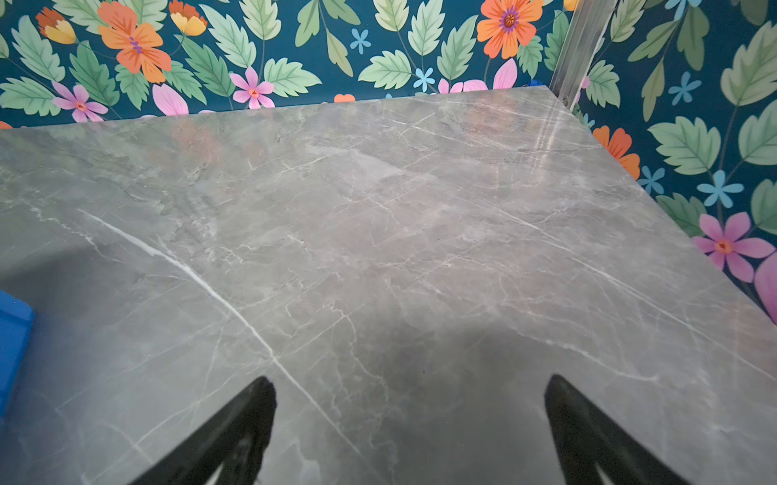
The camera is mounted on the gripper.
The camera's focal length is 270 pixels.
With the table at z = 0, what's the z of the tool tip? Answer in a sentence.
I'd estimate 7.2cm.

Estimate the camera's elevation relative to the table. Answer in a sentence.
It's 17.6cm up.

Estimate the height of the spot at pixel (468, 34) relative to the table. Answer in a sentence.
It's 6.5cm up.

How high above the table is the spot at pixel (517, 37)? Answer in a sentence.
It's 5.9cm up.

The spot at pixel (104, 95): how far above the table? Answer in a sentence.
Its height is 2.4cm.

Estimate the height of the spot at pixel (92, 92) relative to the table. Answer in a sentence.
Its height is 2.8cm.

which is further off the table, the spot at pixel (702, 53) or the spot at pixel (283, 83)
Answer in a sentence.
The spot at pixel (702, 53) is higher.

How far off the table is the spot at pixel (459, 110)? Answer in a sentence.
It's 0.0cm up.

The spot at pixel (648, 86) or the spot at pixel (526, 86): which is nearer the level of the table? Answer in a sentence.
The spot at pixel (526, 86) is lower.

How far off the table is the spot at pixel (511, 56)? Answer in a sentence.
It's 3.9cm up.

